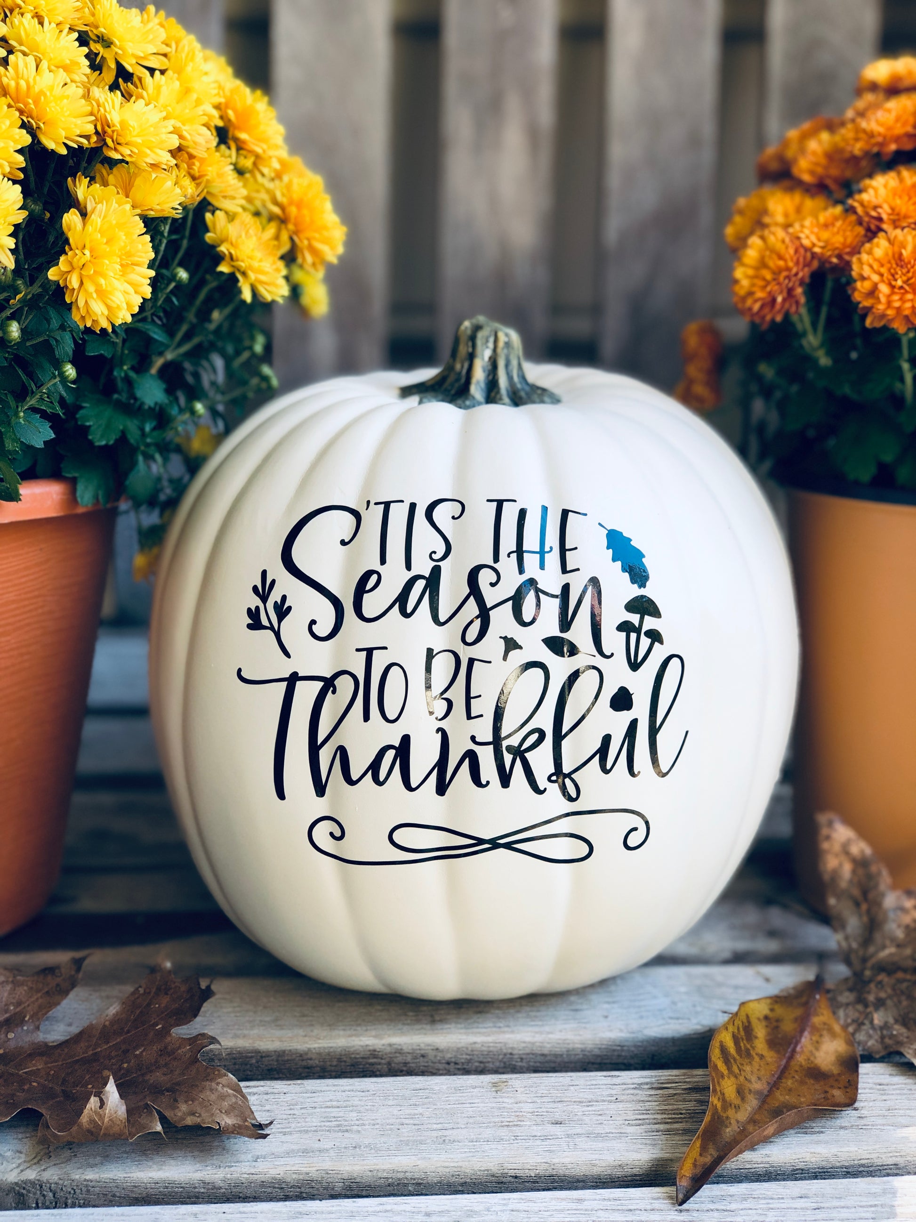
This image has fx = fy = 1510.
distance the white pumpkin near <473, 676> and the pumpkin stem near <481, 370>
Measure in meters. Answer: 0.151 m
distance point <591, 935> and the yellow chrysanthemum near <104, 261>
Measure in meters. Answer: 0.319 m
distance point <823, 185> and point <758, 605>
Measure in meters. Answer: 0.220 m
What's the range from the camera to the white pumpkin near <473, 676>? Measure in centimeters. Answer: 56.5 cm
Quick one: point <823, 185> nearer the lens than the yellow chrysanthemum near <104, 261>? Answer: nope
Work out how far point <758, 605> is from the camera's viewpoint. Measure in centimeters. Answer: 61.9 cm
